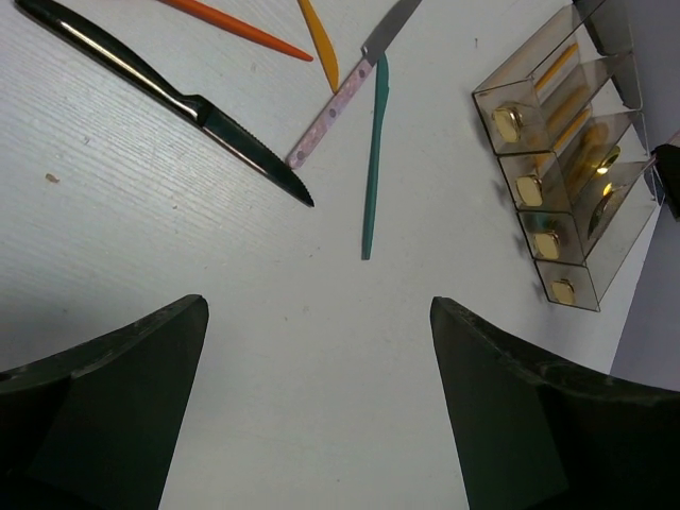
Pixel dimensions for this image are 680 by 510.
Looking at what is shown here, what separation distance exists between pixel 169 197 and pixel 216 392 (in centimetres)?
14.8

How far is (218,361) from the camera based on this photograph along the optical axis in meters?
0.312

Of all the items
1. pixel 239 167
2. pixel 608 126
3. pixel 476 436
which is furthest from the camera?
pixel 608 126

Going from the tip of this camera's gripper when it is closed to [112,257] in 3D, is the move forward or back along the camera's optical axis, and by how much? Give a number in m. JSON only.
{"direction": "forward", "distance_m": 0.114}

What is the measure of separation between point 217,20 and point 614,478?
316 mm

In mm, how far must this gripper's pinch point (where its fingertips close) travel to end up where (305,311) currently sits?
204

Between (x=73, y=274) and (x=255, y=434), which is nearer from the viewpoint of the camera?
(x=73, y=274)

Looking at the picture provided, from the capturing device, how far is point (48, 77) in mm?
234

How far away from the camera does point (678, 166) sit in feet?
1.483

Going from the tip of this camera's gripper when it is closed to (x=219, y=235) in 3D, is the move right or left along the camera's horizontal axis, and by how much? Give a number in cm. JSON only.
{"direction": "left", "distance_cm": 7.6}

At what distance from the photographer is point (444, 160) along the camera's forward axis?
1.395 feet

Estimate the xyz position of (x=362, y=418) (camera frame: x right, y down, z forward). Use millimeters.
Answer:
(30, 154, 403)

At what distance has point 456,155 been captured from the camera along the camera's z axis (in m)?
0.435

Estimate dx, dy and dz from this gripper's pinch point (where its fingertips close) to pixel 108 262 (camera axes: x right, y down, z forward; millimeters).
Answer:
(-136, -14, 113)

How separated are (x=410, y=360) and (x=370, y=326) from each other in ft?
0.235

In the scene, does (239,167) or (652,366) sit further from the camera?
(652,366)

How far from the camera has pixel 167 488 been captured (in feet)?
0.988

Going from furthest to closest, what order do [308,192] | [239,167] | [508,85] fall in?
[508,85]
[308,192]
[239,167]

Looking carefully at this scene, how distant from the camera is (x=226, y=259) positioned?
1.006ft

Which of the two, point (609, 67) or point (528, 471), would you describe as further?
point (609, 67)

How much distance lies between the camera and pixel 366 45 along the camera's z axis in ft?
1.154

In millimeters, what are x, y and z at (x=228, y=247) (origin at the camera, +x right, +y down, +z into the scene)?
(-76, -9, 306)

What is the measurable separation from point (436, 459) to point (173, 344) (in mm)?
441

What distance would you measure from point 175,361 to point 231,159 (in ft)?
0.671

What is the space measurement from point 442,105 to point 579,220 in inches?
10.85

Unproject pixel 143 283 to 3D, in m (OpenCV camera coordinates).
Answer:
(-0.125, 0.016, 0.276)

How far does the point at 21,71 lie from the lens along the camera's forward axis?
0.227m
